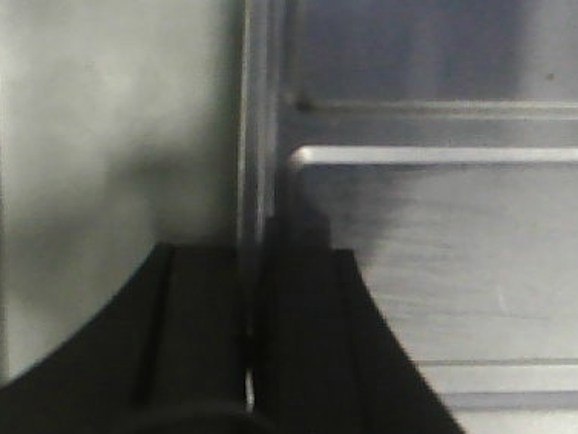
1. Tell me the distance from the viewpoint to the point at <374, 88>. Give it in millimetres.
120
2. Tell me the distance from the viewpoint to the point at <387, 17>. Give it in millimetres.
117
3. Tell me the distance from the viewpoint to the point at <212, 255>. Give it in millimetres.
115
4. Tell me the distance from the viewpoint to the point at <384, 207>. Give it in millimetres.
128
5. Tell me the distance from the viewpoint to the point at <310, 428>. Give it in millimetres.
78
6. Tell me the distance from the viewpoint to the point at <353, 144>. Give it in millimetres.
123
